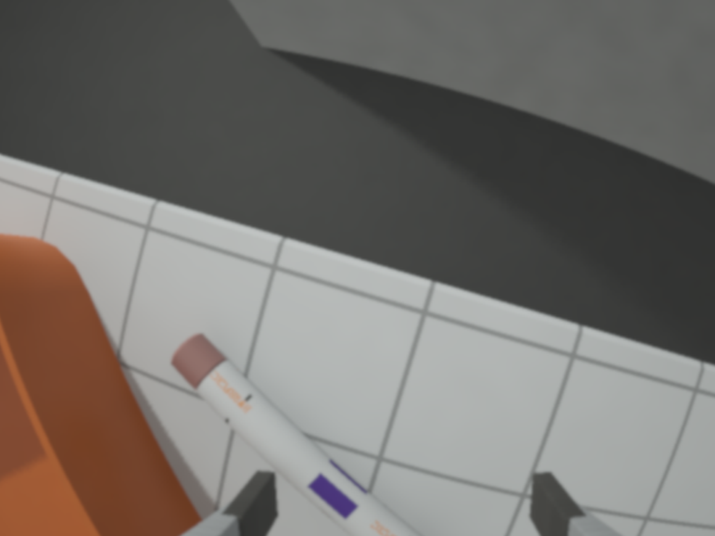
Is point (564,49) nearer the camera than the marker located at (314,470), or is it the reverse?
The marker located at (314,470).

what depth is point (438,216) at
Roughly 85.4 centimetres.

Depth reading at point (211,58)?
Roughly 91.9 centimetres.

